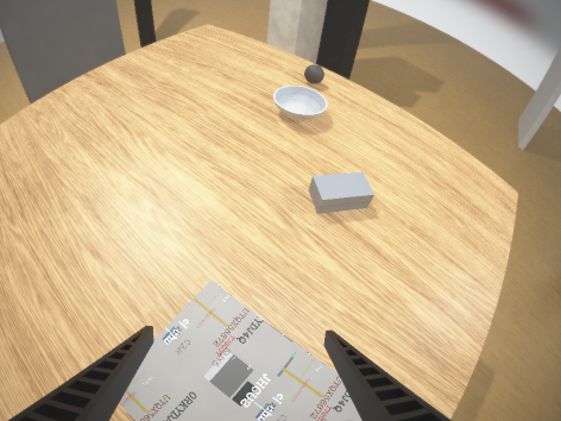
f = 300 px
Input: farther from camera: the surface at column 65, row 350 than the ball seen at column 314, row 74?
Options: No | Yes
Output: No
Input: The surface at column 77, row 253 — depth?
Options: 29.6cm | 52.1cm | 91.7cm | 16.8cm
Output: 29.6cm
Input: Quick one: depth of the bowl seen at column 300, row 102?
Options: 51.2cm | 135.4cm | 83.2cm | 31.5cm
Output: 51.2cm
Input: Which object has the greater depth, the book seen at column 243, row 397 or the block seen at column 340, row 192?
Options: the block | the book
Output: the block
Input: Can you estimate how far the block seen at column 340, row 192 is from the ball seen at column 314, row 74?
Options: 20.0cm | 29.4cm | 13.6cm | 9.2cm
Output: 29.4cm
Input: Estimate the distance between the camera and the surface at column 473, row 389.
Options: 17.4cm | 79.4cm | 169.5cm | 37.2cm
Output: 79.4cm
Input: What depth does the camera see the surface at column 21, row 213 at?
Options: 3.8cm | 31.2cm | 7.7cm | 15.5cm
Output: 31.2cm
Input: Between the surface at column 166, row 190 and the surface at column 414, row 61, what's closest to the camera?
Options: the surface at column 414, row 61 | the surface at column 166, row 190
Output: the surface at column 166, row 190
